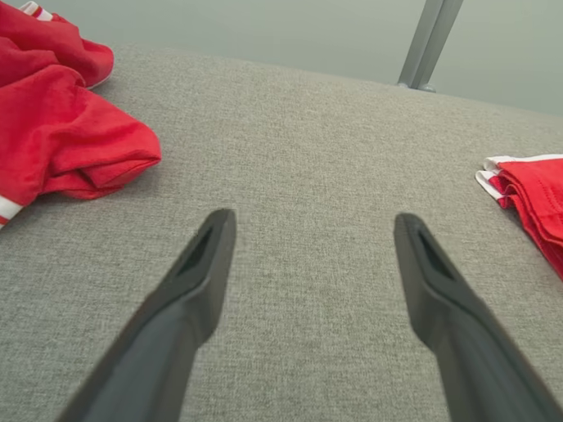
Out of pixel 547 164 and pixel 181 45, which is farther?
pixel 181 45

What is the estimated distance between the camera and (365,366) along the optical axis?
18.4 cm

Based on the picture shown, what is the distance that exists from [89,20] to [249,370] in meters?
0.704

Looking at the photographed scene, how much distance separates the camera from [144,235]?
217 mm

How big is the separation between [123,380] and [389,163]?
0.865ft

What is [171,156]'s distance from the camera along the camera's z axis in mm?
265

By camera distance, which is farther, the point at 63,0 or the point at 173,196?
the point at 63,0

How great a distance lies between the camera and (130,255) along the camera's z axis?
20.7 centimetres

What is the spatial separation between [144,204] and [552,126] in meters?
0.431

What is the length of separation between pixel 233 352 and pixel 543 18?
2.653 feet

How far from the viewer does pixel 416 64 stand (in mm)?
724

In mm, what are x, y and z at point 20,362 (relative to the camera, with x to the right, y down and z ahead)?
(-107, 62, 166)

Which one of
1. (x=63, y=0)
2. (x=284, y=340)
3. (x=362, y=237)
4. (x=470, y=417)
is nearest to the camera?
(x=470, y=417)

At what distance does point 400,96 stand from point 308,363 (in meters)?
0.319

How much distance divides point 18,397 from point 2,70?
0.157 metres

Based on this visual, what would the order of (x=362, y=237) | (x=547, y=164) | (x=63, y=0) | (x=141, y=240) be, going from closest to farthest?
1. (x=141, y=240)
2. (x=362, y=237)
3. (x=547, y=164)
4. (x=63, y=0)

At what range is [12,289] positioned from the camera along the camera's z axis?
187mm

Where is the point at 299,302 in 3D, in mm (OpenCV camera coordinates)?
(10, 46, 202)

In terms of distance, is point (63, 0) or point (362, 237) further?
point (63, 0)

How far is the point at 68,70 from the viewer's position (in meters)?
0.235

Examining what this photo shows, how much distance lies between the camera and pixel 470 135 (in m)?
0.356

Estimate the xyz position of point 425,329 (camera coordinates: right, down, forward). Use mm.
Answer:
(30, 25, 81)

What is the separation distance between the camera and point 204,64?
1.269ft
